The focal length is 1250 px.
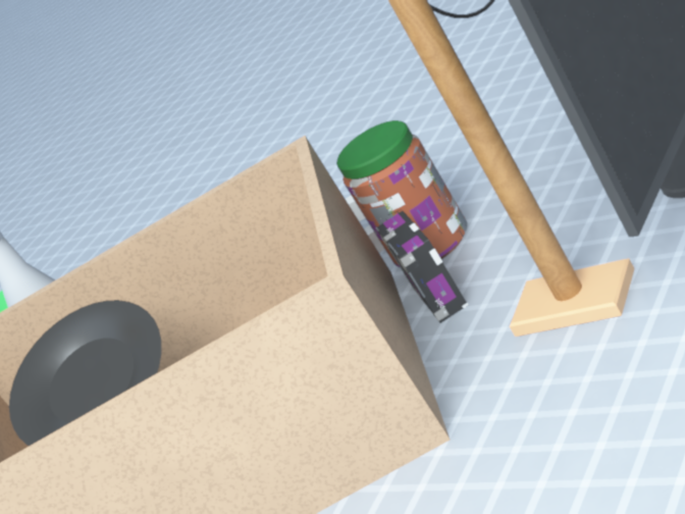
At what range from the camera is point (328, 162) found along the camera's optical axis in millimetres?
1561

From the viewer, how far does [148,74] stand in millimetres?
2367

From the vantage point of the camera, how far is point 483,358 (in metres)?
1.041

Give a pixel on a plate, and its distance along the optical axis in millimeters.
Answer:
(83, 366), 1079 millimeters

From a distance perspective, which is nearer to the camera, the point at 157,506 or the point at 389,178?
the point at 157,506

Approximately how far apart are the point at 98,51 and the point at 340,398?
1.961m

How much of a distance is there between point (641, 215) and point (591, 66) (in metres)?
0.112

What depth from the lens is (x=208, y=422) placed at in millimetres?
943

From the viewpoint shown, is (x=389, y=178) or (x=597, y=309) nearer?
(x=597, y=309)

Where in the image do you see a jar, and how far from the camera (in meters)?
(401, 184), 1.169 meters

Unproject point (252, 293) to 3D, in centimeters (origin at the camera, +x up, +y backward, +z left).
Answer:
(-3.5, -122.4, 8.8)

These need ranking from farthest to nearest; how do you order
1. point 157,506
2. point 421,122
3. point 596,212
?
1. point 421,122
2. point 596,212
3. point 157,506

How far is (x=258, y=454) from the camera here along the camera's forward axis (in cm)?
96.0

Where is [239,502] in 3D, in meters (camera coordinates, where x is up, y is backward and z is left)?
(-0.190, -0.977, 0.080)

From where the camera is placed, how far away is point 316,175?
1.083 meters

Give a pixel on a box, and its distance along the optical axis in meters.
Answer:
(422, 266), 1.096 meters

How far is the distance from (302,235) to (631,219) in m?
0.416

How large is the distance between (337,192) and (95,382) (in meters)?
0.286

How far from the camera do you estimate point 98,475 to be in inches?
37.45

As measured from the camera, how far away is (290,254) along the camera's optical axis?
1211 mm
